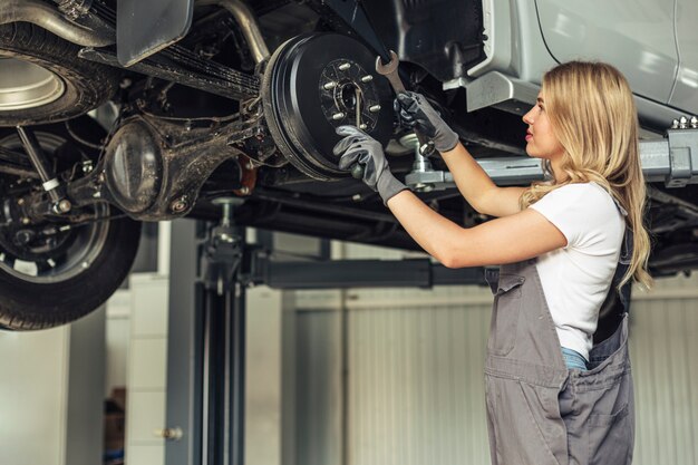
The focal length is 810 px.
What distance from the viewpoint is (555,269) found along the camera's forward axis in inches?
52.8

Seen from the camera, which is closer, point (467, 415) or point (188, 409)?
point (188, 409)

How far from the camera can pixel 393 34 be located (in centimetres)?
163

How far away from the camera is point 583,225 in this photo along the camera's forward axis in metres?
1.29

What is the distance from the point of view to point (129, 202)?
1.84m

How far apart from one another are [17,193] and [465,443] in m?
4.81

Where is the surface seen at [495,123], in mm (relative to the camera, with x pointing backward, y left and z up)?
(-2008, -365, 272)

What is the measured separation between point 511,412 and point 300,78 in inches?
26.5

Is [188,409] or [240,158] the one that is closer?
[240,158]

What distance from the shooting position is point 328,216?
3145 millimetres

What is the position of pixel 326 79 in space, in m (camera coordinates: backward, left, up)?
(-1.47, 0.04, 0.28)

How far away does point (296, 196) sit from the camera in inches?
98.4

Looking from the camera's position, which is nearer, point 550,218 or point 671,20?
point 550,218

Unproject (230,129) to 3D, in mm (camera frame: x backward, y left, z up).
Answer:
(-1648, 243, 210)

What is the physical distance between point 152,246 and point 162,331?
71 centimetres

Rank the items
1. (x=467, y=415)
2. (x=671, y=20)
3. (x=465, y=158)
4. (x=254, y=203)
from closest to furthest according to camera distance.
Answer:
(x=465, y=158)
(x=671, y=20)
(x=254, y=203)
(x=467, y=415)

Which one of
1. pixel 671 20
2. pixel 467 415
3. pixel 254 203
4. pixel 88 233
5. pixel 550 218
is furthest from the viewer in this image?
pixel 467 415

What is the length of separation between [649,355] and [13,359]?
4282 mm

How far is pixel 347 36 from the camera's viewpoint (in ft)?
5.08

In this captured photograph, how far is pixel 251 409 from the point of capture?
6156 millimetres

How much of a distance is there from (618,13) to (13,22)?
123cm

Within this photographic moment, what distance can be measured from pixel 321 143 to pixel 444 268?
198cm

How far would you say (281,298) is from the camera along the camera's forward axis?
6309 mm
